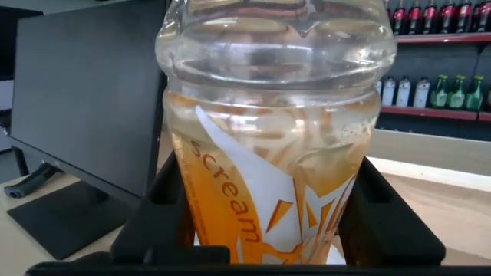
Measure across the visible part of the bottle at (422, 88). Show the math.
Actual span: about 19.0 cm
Opposite edges: (418, 107), (425, 77)
Span in the image = sqrt((425 - 418)^2 + (107 - 77)^2) = 31 px
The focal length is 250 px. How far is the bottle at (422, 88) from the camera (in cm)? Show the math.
Depth = focal length * actual span / span in the image = 250 * 19.0 / 31 = 153.2 cm
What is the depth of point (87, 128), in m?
0.38
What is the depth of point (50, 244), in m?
0.40
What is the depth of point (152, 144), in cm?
31.2
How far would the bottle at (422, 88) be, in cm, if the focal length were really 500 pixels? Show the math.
Depth = focal length * actual span / span in the image = 500 * 19.0 / 31 = 306.5 cm
